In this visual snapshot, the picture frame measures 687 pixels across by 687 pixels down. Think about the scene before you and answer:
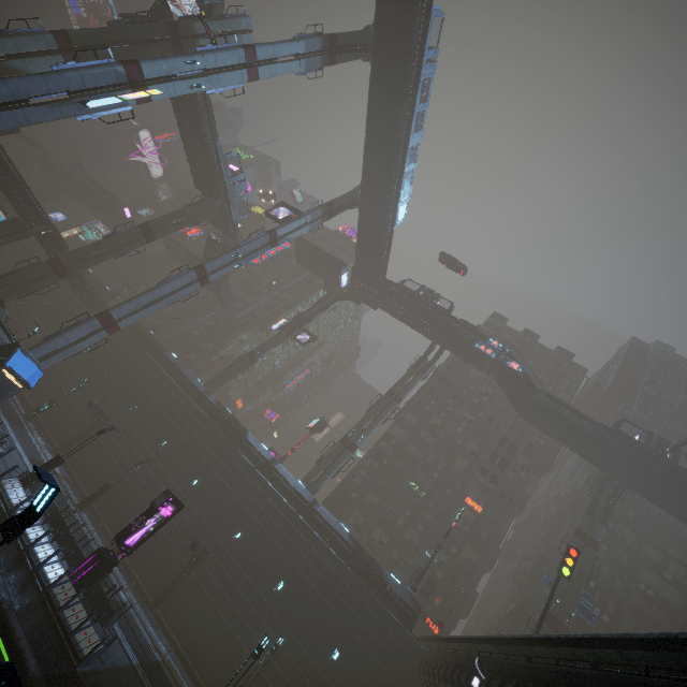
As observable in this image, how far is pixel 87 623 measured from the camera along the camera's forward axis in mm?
15281

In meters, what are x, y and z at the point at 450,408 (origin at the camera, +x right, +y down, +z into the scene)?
(16.26, 9.88, 52.28)

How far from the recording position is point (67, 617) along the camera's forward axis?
1501cm

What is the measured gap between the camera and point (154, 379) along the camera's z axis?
131 feet

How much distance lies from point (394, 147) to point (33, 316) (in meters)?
50.3

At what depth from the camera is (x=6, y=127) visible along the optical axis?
18688mm

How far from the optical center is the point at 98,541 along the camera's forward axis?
84.2ft

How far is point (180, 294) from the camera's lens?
32844 mm

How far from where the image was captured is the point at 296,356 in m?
79.3

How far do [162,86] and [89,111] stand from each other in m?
4.98

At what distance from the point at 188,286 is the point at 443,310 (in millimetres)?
31911

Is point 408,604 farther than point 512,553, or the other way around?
point 512,553

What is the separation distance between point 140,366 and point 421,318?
120ft

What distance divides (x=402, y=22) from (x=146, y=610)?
167 feet

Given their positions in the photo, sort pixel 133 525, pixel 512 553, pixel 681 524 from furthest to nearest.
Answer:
1. pixel 512 553
2. pixel 681 524
3. pixel 133 525

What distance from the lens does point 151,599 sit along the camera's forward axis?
26.7m

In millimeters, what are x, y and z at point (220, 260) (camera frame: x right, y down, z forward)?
(-12233, -8280, 34188)

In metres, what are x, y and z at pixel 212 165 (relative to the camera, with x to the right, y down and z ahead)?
(-15.77, -21.30, 41.19)

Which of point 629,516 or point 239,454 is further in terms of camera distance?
point 629,516

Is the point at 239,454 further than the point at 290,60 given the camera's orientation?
Yes

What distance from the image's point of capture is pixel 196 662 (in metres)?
24.8

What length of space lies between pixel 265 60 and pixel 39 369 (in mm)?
28200

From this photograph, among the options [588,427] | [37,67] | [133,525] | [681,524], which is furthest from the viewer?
[681,524]
